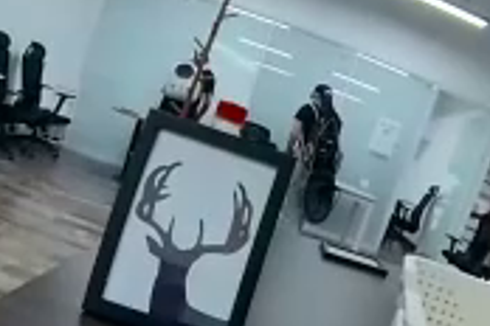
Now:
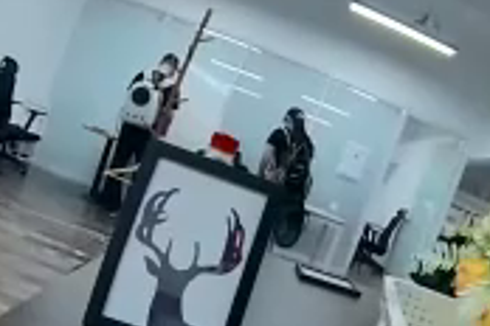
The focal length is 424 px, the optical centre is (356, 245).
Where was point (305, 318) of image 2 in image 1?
[328, 300]
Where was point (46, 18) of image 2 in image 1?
[70, 2]
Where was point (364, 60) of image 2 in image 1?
[394, 34]
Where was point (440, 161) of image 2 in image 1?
[473, 136]
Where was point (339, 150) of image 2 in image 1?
[370, 126]
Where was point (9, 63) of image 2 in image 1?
[36, 48]
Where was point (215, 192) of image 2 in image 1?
[220, 165]
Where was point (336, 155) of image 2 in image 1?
[367, 132]
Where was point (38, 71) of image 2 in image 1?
[65, 55]
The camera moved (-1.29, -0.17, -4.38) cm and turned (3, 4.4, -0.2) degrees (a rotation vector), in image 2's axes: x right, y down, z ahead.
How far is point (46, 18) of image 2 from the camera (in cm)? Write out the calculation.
Same point in image 1: (70, 2)
Lens distortion: too large to triangulate
Depth ≈ 383.5 cm
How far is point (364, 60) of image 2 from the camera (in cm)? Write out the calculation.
Same point in image 1: (394, 34)
Lens distortion: too large to triangulate
Depth ≈ 490.8 cm
